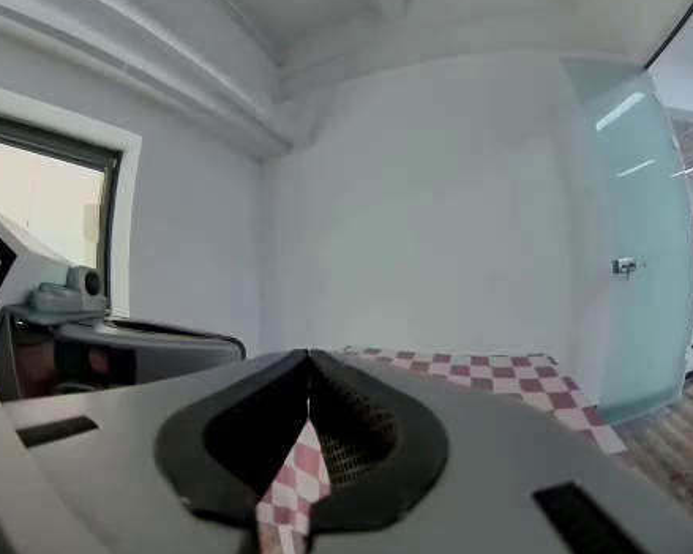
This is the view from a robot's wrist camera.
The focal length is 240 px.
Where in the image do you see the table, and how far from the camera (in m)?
(496, 373), 0.7 metres
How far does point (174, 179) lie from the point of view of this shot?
Maybe 1.1 metres.
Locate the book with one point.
I don't see any book in this image.
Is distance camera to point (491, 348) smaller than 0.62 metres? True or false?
false
